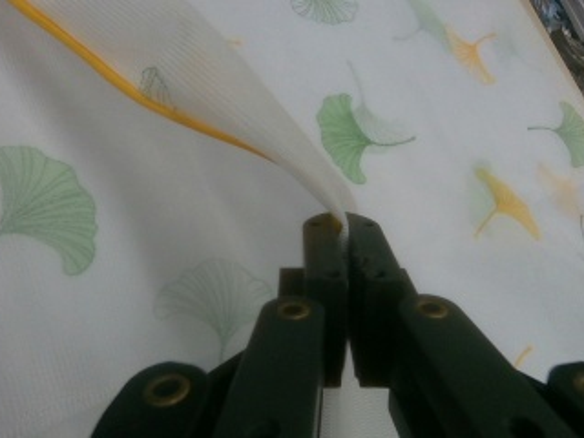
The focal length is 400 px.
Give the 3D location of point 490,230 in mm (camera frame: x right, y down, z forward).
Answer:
(122, 7, 241)

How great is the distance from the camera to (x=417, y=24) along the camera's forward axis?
0.908ft

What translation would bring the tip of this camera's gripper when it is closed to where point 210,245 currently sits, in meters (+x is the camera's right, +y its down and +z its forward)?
(-0.045, 0.005, 0.056)

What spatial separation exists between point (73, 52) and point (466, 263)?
0.222 metres

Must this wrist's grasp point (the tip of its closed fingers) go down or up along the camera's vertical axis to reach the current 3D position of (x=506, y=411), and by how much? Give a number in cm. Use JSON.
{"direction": "down", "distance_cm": 1.7}

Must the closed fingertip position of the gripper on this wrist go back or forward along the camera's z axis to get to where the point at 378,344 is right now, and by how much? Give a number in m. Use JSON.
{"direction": "back", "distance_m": 0.034}

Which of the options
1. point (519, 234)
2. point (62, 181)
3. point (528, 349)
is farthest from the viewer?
point (519, 234)

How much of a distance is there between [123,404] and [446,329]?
5.0 cm

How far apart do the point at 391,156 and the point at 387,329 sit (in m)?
0.166

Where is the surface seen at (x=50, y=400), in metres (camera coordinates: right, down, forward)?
(-0.079, 0.059, 0.130)

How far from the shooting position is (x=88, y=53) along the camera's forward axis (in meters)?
0.170

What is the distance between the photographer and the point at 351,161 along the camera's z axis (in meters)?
0.214

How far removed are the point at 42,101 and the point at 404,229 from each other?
0.581 feet

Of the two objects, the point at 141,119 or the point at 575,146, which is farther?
the point at 575,146

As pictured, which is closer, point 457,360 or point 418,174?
point 457,360

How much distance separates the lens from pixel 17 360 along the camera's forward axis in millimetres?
130

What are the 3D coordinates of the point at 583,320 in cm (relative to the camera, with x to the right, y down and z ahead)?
(18.7, 6.5, 24.9)

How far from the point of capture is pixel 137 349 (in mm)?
145

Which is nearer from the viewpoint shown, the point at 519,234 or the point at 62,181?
the point at 62,181

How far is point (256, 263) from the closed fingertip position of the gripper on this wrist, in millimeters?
68

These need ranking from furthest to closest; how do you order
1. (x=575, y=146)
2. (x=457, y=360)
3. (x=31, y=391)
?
(x=575, y=146) → (x=31, y=391) → (x=457, y=360)

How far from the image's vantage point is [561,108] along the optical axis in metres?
0.319

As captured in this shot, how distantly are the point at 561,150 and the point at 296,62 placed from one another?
0.223 meters

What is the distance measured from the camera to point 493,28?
1.036 feet

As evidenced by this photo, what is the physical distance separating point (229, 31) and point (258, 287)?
0.135 metres

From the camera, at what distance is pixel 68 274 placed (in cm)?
14.4

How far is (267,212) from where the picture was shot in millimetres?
183
